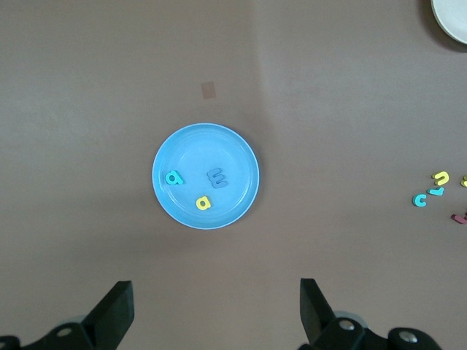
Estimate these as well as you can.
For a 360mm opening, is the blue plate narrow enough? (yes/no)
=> Yes
